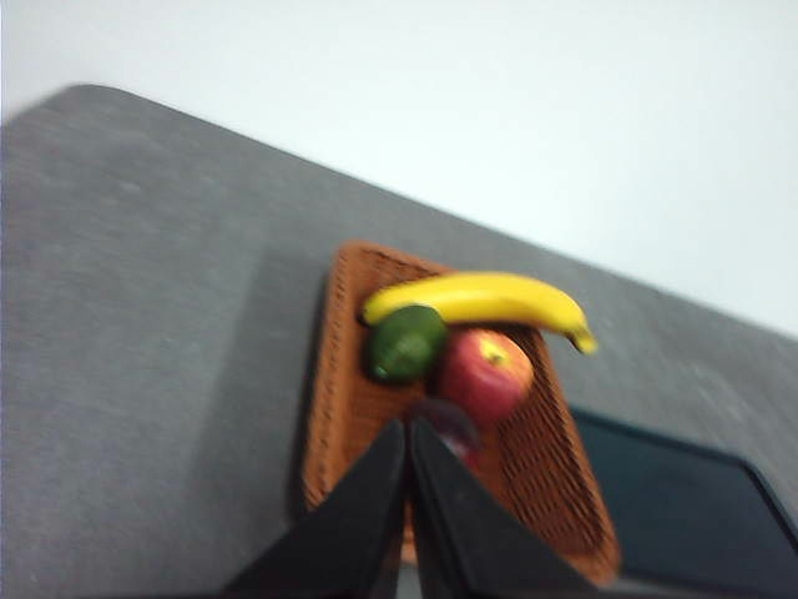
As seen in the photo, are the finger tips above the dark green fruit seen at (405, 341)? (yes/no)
No.
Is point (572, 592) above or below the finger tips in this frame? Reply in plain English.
In the frame, point (572, 592) is below the finger tips.
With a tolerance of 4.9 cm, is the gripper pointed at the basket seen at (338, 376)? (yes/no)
No
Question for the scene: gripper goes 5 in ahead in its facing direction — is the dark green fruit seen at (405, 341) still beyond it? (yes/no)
Yes
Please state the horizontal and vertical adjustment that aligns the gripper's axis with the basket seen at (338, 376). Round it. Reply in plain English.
The in-plane displacement from the gripper axis to the basket seen at (338, 376) amounts to 5 cm left and 10 cm down.
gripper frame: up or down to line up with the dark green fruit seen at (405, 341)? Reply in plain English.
In the gripper frame, pointing straight at the dark green fruit seen at (405, 341) requires the gripper to move down.
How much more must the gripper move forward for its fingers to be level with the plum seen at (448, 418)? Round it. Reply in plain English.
Measured along the approach axis, the fingertips are short of the plum seen at (448, 418) by 21 cm.
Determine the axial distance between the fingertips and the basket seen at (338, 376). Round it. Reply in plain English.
The forward distance from the fingertips along the gripper's pointing direction to the basket seen at (338, 376) is 22 cm.
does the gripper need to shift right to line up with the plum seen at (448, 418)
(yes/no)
Yes
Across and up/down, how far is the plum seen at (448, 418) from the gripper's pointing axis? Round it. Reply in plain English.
The alignment correction needed for the plum seen at (448, 418) in gripper coordinates is 2 cm right and 13 cm down.
